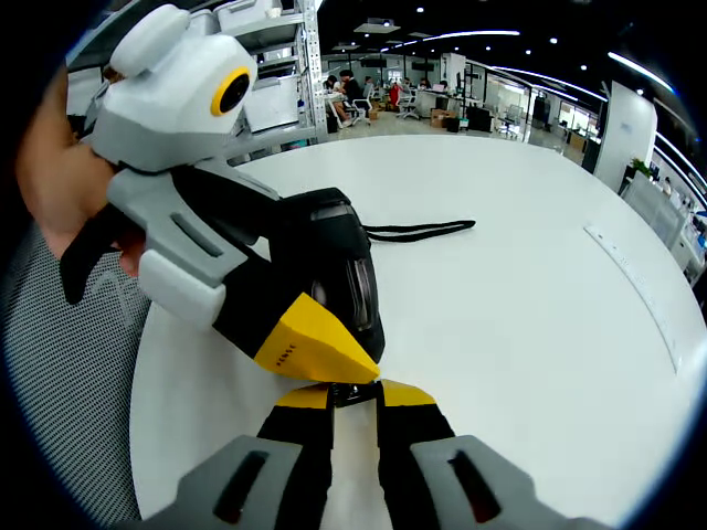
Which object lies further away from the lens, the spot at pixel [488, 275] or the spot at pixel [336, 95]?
The spot at pixel [336, 95] is the farther one.
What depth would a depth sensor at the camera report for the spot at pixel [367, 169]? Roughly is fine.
It's about 33 cm away.
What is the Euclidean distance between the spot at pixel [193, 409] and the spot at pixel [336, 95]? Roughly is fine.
Roughly 437 cm.
